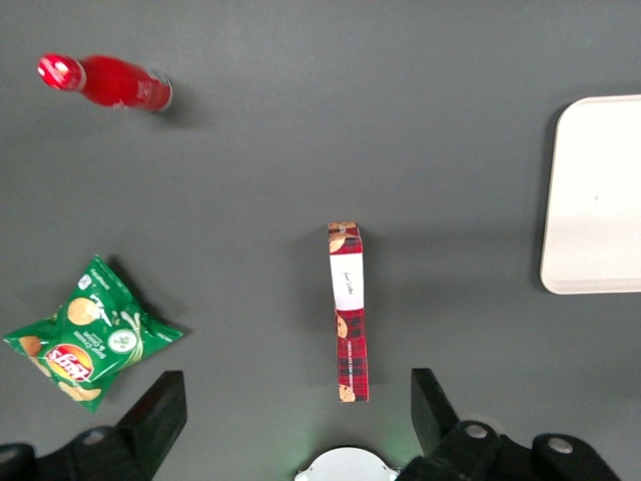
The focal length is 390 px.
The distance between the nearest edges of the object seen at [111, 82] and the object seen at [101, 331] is 22.1 cm.
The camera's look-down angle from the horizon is 73 deg.
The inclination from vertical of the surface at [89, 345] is 79 deg.
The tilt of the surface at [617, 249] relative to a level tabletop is 0 deg.
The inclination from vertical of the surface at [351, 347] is 86 deg.
